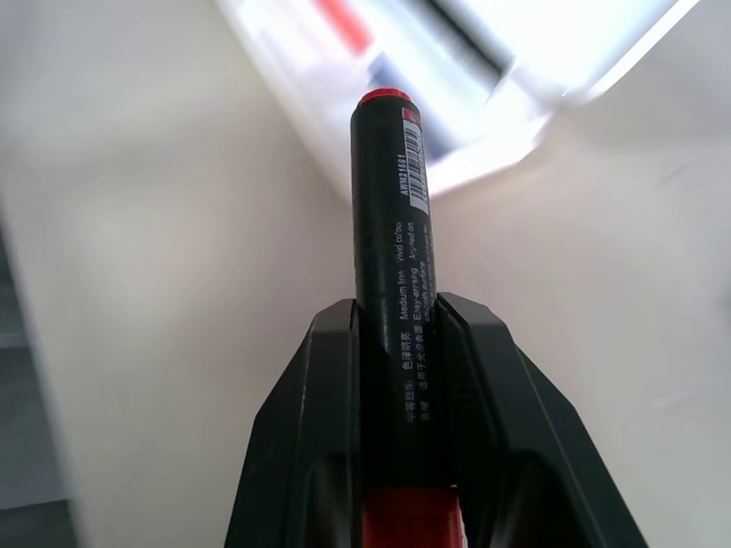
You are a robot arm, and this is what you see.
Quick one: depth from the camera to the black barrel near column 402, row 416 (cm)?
About 7.6 cm
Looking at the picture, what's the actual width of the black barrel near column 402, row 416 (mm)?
About 16 mm
